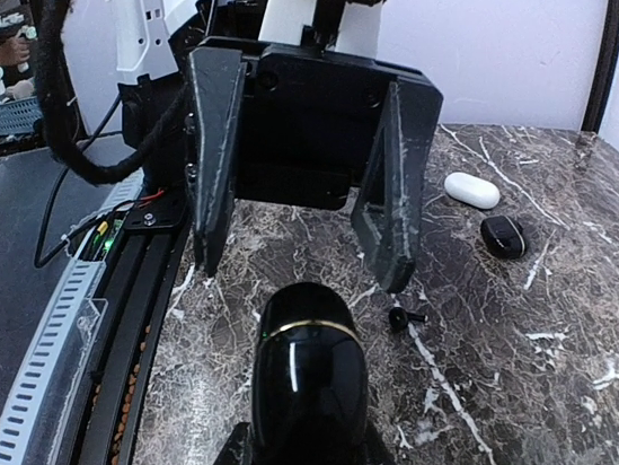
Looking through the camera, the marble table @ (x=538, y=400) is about 0.229 metres away.
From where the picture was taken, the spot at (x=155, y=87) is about 0.352 metres away.
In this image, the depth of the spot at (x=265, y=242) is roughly 0.376 metres.
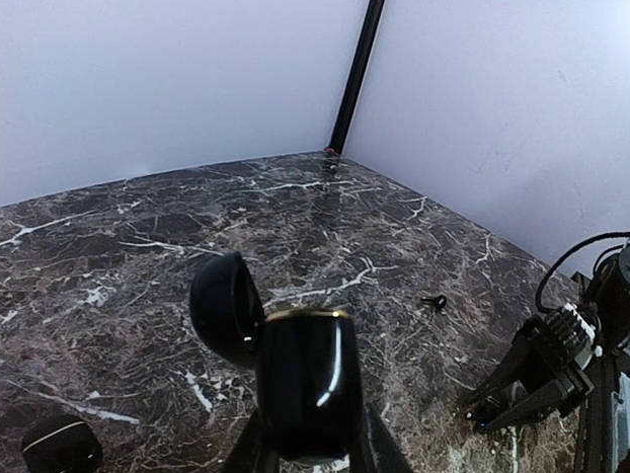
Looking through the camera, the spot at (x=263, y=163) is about 0.702 metres away.
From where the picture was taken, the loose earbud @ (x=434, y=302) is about 0.420 metres away.
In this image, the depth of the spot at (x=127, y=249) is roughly 0.357 metres.
